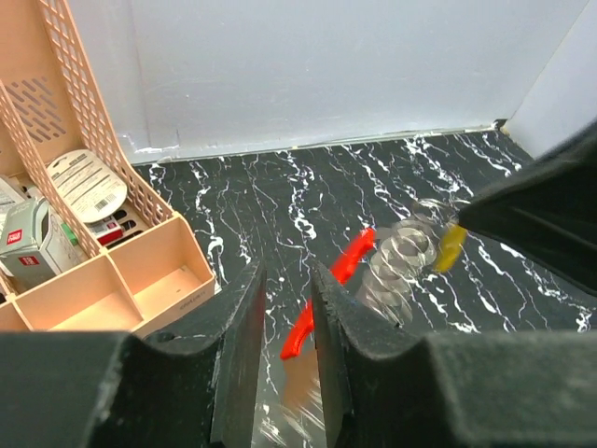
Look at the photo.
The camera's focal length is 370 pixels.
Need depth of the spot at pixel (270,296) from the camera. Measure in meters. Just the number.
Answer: 0.440
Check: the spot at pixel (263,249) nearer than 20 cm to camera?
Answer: Nope.
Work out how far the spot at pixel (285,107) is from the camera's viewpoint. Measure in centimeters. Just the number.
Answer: 62.0
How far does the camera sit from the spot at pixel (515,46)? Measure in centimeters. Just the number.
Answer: 69.1
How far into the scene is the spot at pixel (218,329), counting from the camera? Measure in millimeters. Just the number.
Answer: 81
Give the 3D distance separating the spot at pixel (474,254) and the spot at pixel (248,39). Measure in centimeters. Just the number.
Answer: 45.3
